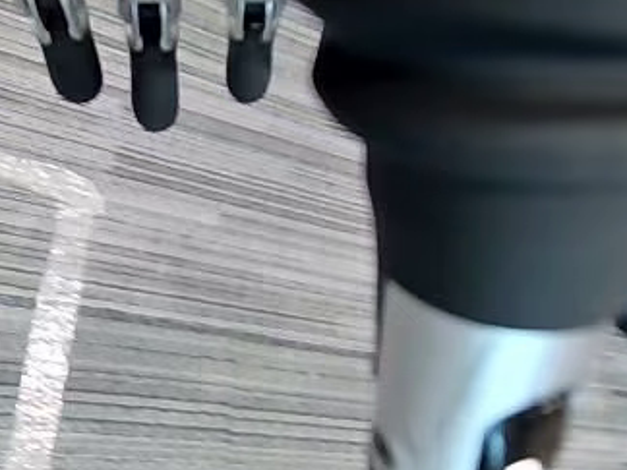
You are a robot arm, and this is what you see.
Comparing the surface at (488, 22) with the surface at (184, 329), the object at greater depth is the surface at (184, 329).
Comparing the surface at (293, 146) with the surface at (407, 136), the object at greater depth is the surface at (293, 146).
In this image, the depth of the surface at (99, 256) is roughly 0.57 metres.
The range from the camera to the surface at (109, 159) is 0.59 metres.
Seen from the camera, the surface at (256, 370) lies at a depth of 0.66 metres.
